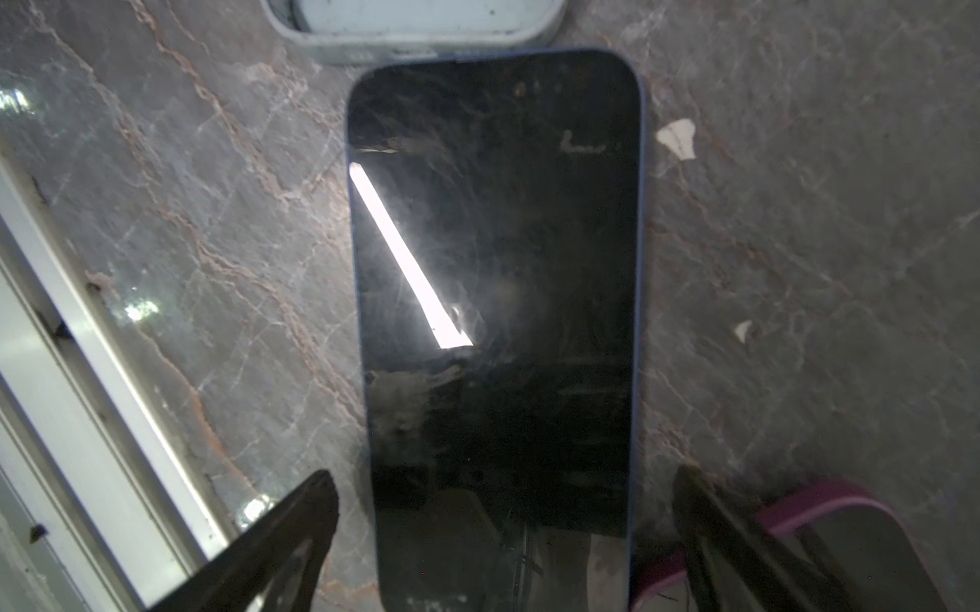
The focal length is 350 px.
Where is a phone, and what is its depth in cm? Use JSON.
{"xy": [495, 149], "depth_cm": 8.4}
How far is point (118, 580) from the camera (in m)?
0.12
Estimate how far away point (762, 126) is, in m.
0.09
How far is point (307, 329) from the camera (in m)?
0.10
